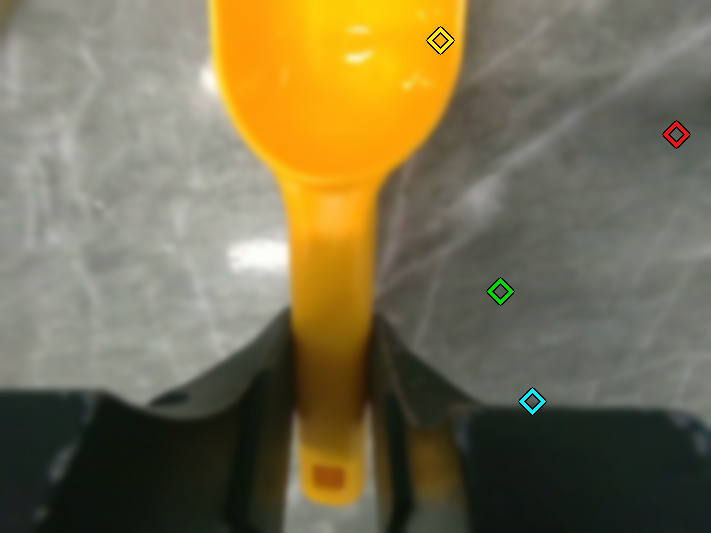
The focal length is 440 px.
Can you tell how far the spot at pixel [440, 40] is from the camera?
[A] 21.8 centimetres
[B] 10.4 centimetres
B
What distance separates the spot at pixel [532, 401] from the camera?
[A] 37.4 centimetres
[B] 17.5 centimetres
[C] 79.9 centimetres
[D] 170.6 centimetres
B
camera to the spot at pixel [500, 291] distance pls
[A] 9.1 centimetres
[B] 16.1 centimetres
B
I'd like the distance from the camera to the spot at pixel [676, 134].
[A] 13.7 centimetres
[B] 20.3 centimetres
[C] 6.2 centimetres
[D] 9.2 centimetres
A
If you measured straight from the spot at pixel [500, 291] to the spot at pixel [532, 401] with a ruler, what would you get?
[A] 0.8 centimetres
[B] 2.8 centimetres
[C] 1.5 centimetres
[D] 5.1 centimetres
D
